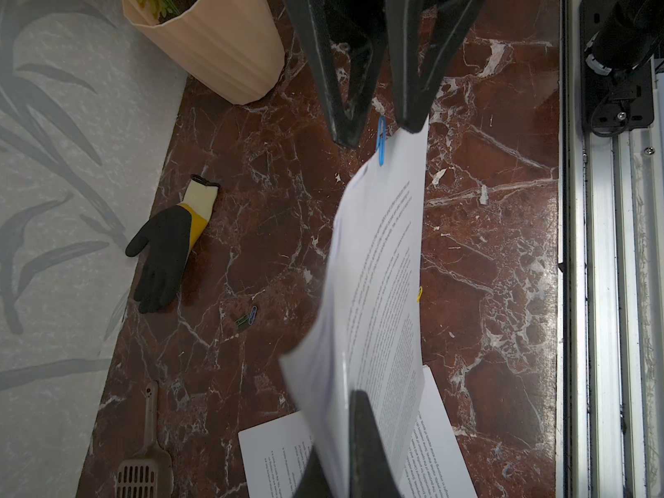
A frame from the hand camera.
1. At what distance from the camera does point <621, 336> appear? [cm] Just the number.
29.6
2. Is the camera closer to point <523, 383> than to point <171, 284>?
Yes.
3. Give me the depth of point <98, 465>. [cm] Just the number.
50.6
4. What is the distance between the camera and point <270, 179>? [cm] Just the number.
50.6
